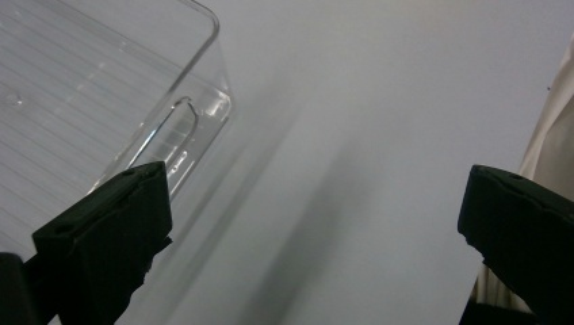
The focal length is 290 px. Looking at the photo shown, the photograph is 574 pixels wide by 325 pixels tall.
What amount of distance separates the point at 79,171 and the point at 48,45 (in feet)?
0.318

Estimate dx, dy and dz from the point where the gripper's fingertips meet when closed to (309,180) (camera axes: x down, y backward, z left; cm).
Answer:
(0.4, -7.9, -0.5)

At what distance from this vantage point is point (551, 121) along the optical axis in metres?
0.233

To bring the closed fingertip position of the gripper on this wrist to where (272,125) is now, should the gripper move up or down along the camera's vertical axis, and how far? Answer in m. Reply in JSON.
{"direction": "up", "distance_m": 0.033}

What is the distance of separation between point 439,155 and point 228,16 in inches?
7.18

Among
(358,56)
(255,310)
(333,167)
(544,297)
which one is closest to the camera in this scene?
(544,297)

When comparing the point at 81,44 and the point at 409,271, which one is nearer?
the point at 409,271

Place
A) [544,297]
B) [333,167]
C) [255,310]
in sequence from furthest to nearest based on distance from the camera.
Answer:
[333,167] → [255,310] → [544,297]

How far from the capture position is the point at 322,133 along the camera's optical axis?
201 millimetres

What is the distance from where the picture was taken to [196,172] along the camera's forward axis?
0.622 feet

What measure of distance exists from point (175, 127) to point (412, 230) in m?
0.169

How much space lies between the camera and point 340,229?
186mm

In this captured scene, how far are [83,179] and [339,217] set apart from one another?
0.537 feet

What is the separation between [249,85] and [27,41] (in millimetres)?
159

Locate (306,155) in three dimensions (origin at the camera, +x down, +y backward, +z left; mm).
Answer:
(-5, -196, -13)

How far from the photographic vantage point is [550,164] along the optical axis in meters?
0.222

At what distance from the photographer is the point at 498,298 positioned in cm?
18.6

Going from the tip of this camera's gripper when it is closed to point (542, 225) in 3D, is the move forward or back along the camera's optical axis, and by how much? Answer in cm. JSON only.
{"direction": "back", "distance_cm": 4.8}

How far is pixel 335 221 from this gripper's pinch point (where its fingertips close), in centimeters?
8.2

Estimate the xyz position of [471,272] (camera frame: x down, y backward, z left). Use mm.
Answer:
(69, -183, -116)

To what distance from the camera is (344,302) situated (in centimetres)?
17.5

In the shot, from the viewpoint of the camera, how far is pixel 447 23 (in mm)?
228

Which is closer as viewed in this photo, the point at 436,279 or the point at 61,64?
the point at 436,279

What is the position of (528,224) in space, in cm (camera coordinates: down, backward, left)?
(1.4, -6.8, -5.6)

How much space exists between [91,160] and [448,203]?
0.234 m

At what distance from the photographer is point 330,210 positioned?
0.188 m

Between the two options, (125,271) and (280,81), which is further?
(280,81)
